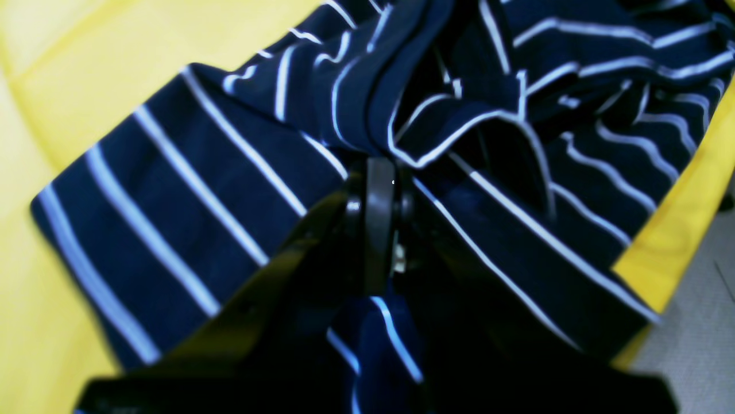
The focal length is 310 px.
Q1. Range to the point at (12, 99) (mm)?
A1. 195 millimeters.

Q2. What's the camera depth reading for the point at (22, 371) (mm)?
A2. 142 millimeters.

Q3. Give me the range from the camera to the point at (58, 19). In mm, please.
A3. 218 millimeters.

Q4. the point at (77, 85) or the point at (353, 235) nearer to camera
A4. The point at (353, 235).

